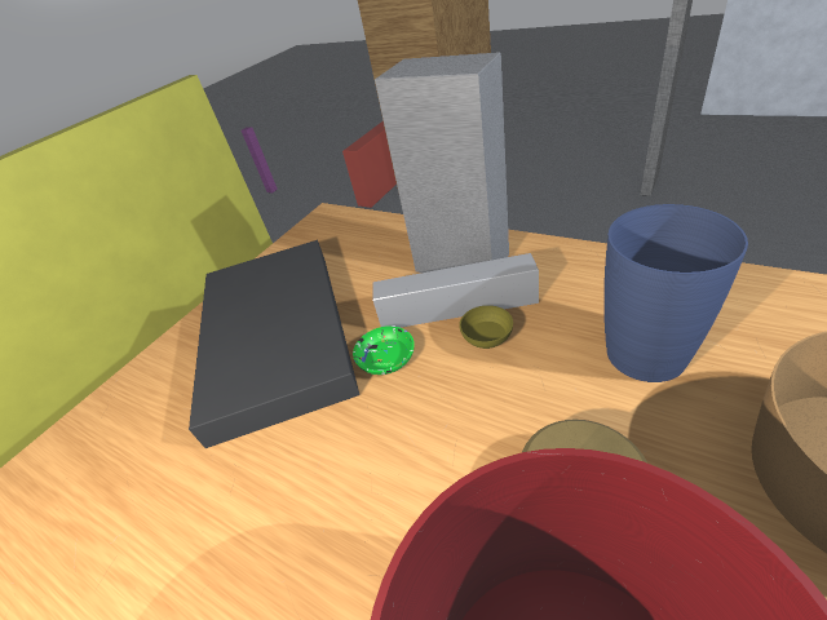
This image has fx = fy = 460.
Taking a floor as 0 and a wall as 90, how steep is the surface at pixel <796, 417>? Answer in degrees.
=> 0
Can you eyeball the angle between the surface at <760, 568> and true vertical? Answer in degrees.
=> 0
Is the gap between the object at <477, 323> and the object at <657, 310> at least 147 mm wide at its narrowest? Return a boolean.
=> False
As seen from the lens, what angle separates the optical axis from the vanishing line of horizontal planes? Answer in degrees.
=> 41
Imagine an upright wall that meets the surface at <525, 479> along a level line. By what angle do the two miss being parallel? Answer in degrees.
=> 0
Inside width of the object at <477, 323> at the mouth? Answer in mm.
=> 49
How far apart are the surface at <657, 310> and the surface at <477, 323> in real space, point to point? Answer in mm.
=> 181
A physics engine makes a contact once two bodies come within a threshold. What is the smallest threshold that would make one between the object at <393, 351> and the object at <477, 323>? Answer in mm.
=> 47
